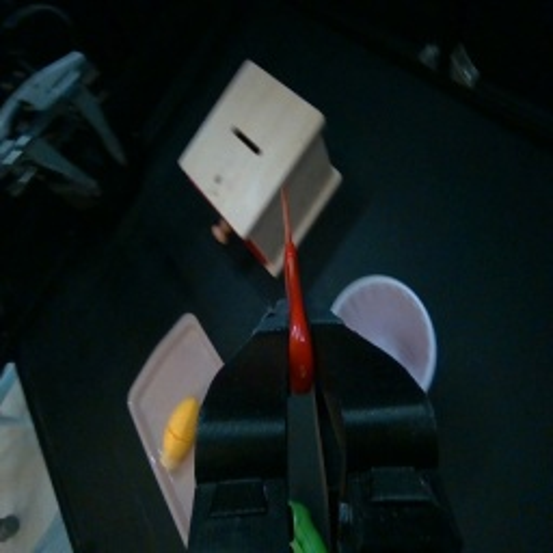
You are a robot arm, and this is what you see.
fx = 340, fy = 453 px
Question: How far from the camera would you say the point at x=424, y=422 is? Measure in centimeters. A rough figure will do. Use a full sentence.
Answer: The scene depth at the point at x=424, y=422 is 7 cm.

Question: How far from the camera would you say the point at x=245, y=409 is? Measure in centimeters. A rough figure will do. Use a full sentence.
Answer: The scene depth at the point at x=245, y=409 is 8 cm.

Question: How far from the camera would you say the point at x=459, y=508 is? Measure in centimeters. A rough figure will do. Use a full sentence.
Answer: The scene depth at the point at x=459, y=508 is 31 cm.

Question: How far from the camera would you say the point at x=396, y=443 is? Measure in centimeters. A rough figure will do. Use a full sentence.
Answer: The scene depth at the point at x=396, y=443 is 7 cm.

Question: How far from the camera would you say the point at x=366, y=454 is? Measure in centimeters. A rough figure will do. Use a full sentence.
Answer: The scene depth at the point at x=366, y=454 is 7 cm.

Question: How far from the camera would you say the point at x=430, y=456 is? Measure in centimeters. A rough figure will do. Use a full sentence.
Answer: The scene depth at the point at x=430, y=456 is 7 cm.

